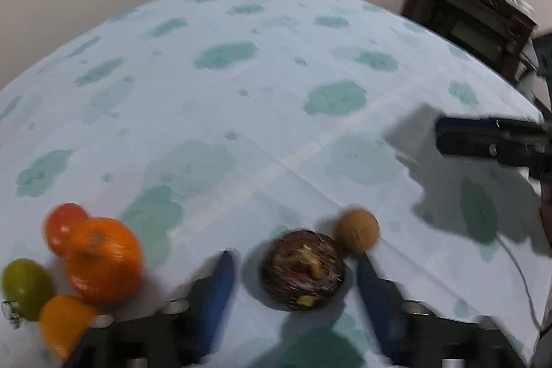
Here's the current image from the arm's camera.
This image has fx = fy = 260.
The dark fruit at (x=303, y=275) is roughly 3.6 cm across.
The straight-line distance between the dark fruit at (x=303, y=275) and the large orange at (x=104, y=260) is 8.6 cm.
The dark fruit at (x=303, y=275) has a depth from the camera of 10.4 cm.
